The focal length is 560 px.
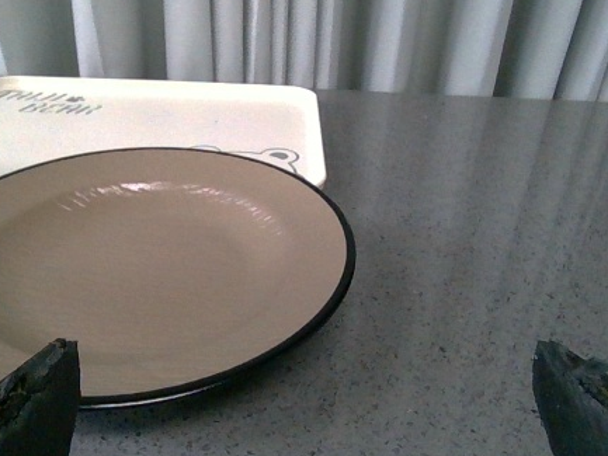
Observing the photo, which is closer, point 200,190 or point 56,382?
point 56,382

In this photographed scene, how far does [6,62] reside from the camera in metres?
0.663

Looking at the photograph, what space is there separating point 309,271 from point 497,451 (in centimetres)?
11.2

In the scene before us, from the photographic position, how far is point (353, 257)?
0.276 metres

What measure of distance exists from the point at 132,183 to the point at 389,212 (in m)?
0.188

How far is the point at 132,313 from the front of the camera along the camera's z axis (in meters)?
0.281

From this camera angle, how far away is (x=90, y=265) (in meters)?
0.305

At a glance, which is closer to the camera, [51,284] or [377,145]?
[51,284]

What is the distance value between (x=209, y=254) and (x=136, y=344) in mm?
72

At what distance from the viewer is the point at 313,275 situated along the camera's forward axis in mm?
269

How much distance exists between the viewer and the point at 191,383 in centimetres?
20.1

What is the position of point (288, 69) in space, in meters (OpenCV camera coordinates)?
(-0.020, -0.196, 0.695)

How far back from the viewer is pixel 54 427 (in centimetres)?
8.6

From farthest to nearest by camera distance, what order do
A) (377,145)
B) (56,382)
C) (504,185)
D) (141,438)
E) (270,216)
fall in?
(377,145) → (504,185) → (270,216) → (141,438) → (56,382)

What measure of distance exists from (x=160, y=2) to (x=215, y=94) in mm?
140

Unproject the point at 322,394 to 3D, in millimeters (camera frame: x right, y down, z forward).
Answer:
(8, 77, 260)

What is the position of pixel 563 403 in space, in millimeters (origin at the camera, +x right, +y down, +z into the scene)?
(42, 28, 94)

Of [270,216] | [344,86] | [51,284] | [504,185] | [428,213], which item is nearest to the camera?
[51,284]

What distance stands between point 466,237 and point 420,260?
5.0 cm

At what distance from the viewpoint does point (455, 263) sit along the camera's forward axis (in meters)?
0.370

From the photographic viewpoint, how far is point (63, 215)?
327mm

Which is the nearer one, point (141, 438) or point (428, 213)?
point (141, 438)

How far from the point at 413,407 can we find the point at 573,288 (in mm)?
155
